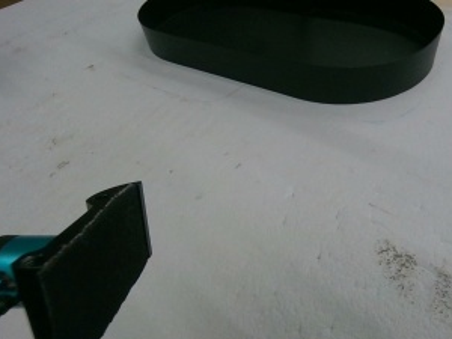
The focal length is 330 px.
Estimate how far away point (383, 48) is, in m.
0.29
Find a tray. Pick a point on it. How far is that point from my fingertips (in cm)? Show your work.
Where the fingertips would meet: at (293, 205), depth ≈ 11.2 cm
Tray: at (342, 51), depth ≈ 28.9 cm
Forward = object depth - fingertip depth = 28.9 - 11.2 = 17.7 cm
Right of the fingertips ≈ 5.8 cm
Down from the fingertips ≈ -12.3 cm
Distance = √(forward² + right² + down²) = √(17.7² + 5.8² + (-12.3)²) = 22.3 cm
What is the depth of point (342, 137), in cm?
21.5
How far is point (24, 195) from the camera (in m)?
0.21
